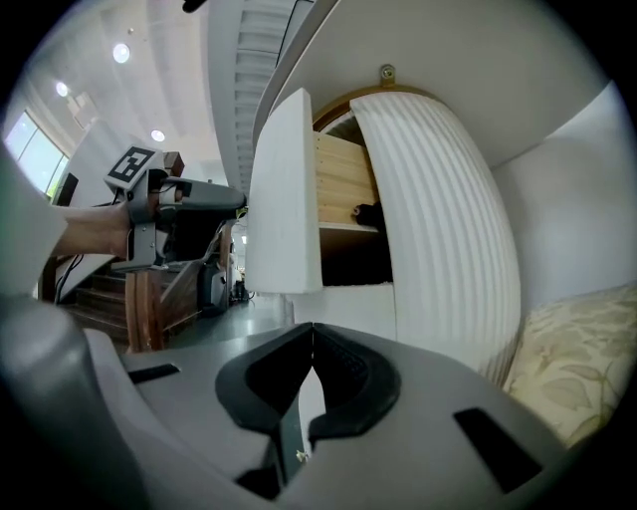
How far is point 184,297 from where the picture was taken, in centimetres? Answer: 119
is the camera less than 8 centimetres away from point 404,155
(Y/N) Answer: N
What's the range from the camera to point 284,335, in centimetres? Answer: 8
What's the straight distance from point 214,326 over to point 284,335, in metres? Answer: 1.84
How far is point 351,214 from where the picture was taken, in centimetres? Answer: 12
